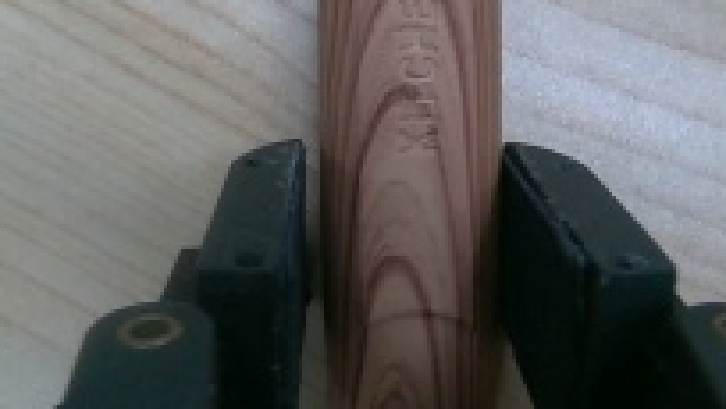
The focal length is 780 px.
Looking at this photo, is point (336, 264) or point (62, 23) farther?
point (62, 23)

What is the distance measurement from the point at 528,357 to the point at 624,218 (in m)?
0.018

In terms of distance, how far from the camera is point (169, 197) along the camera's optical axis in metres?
0.111

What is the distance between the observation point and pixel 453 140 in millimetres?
84

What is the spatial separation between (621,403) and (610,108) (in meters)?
0.051

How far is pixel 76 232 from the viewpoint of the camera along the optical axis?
0.363 ft

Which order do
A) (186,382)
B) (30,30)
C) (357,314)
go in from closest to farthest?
(186,382) → (357,314) → (30,30)

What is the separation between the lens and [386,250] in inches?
3.30

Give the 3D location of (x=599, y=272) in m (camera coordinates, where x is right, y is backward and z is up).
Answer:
(0.021, -0.070, -0.006)

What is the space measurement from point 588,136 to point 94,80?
0.235 ft

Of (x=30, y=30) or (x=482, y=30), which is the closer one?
(x=482, y=30)

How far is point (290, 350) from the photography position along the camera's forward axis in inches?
3.07

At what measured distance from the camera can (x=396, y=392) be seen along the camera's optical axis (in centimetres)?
8.3

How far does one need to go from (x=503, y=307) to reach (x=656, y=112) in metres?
0.043

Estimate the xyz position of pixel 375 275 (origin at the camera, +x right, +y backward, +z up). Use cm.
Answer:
(0.1, -8.4, -0.8)

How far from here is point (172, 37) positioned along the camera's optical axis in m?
0.110

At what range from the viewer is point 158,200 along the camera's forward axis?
0.111 meters
